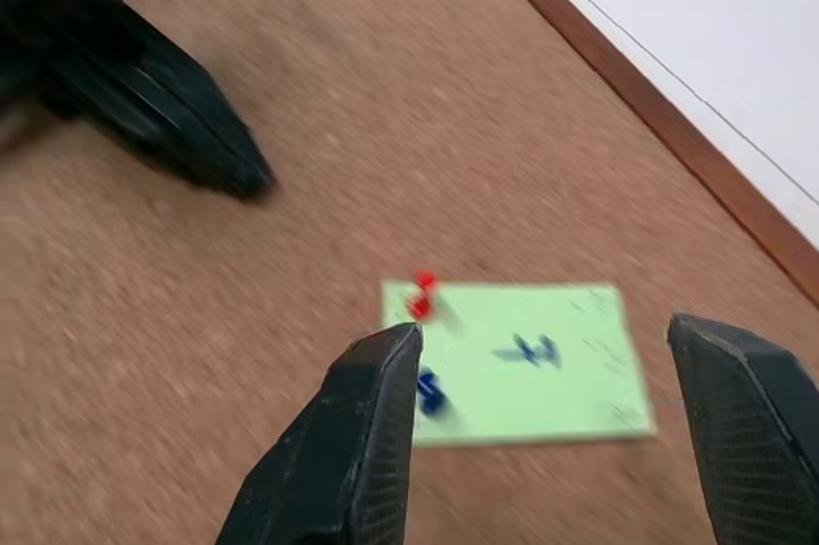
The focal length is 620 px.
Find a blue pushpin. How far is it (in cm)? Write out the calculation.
Position in the image: (430, 396)
Endpoints: (428, 369), (435, 415)
Size in the image = sqrt((435 - 428)^2 + (415 - 369)^2) = 47 px
Physical size ≈ 1.3 cm
Distance = focal length * physical size / size in the image = 620 * 1.3 / 47 = 17.1 cm
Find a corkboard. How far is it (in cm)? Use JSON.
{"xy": [435, 131], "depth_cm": 23.1}
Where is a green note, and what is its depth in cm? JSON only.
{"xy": [534, 362], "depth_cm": 18.0}
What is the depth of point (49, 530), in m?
0.140
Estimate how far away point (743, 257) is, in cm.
21.5
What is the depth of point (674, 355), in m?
0.113
